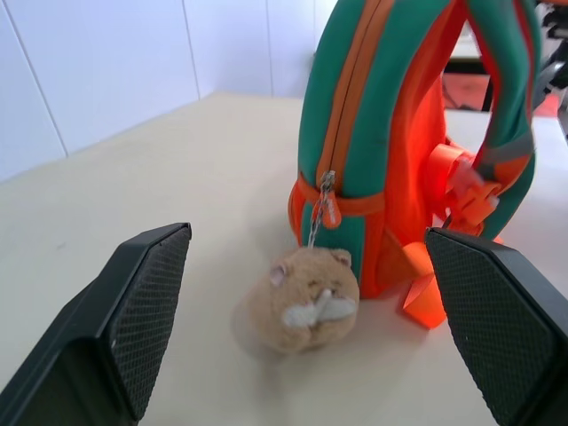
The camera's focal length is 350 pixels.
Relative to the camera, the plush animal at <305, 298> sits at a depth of 197 mm.
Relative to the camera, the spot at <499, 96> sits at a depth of 192 mm.
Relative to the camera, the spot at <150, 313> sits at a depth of 73 mm.
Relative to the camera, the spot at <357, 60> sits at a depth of 179 mm.
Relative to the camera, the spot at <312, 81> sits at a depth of 202 mm.
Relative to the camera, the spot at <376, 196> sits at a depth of 215 mm.
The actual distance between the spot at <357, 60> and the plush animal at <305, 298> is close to 130 mm.
